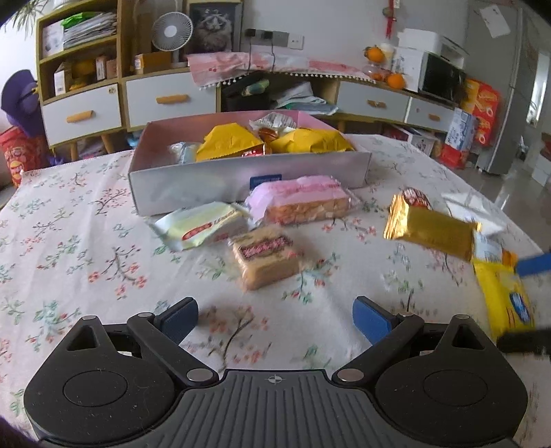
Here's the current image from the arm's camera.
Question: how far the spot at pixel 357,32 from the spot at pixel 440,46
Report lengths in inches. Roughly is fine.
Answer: 19

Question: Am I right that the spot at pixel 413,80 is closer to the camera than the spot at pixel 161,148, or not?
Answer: no

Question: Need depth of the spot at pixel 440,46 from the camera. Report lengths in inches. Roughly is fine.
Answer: 35

